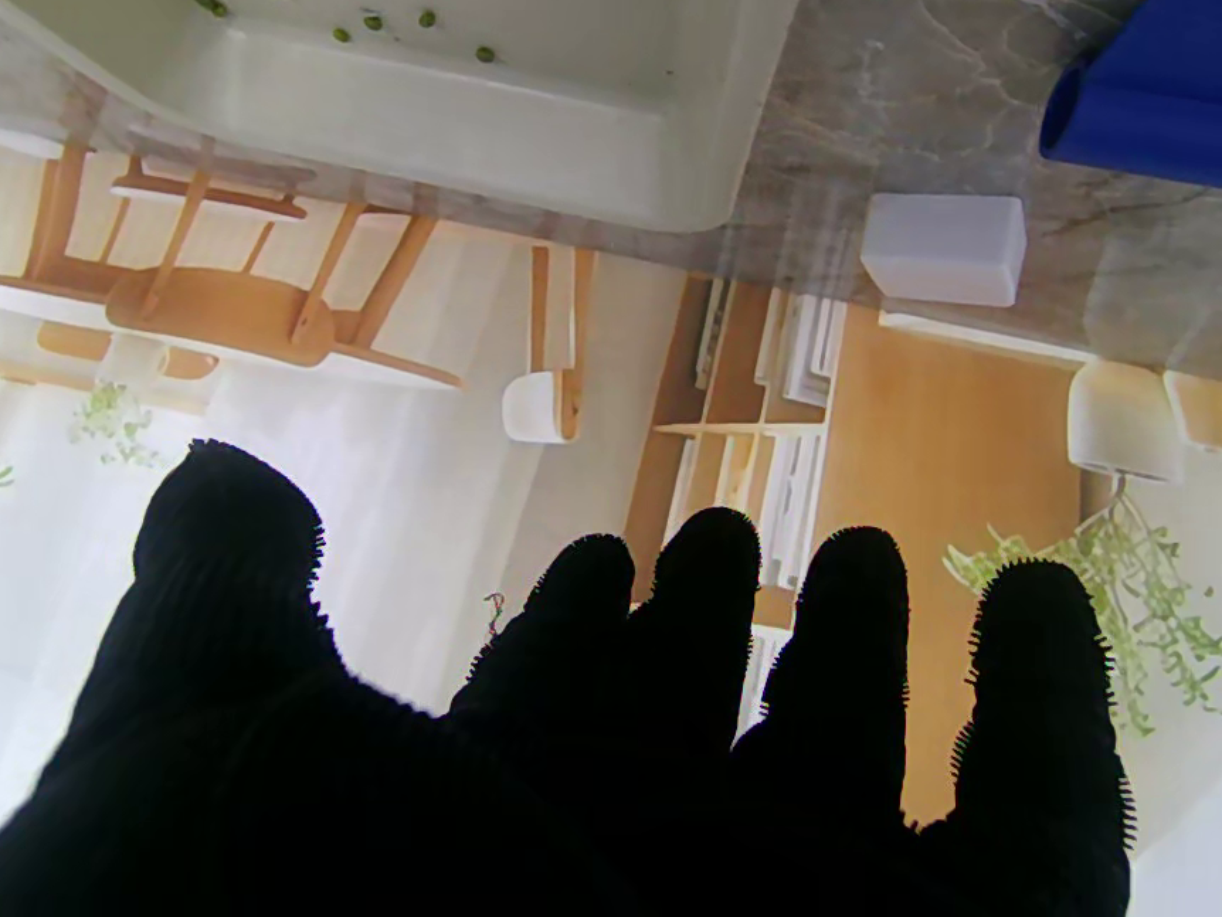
What's the small white block's width?
Answer:
Roughly 6.3 cm.
Tell me how far it is between the green container at (x=460, y=115) and the small white block at (x=946, y=248).
Answer:
Roughly 19.8 cm.
Give me the depth of the cream baking tray.
Answer:
Roughly 29.0 cm.
